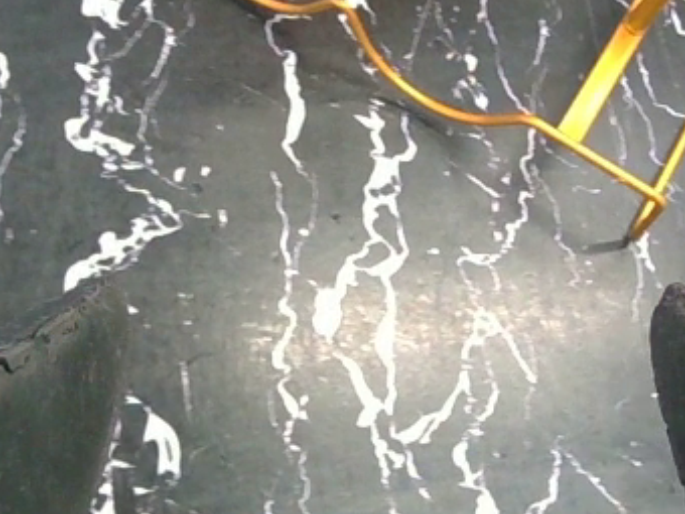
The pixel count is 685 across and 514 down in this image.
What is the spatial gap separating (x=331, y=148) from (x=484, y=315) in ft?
0.349

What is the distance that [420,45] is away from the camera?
43.3 centimetres

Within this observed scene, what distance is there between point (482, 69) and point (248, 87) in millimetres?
117

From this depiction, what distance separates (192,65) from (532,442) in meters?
0.236

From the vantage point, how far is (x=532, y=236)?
413 mm

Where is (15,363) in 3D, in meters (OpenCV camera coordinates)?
(-0.040, 0.013, 0.110)

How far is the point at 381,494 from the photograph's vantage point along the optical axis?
1.237 ft

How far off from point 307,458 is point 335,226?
0.339 feet

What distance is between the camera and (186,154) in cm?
40.6

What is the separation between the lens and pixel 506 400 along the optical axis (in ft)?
1.288

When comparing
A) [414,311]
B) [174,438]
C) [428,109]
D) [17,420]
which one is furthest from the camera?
[428,109]

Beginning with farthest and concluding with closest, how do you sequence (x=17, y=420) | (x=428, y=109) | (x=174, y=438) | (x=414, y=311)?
(x=428, y=109), (x=414, y=311), (x=174, y=438), (x=17, y=420)

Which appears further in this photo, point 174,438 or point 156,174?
point 156,174

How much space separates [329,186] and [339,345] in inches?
2.93

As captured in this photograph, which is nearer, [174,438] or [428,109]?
[174,438]

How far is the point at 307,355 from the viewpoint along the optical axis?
389 millimetres

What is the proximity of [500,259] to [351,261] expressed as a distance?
0.071 meters

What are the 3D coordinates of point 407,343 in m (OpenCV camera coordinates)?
(0.030, 0.038, 0.394)

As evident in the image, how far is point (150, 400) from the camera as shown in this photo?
37.7 centimetres

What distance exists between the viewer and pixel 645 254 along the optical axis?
41.7 centimetres

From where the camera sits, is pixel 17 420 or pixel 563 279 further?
pixel 563 279

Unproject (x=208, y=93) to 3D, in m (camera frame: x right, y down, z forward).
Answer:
(-0.063, -0.078, 0.415)

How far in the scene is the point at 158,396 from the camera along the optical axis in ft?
1.241
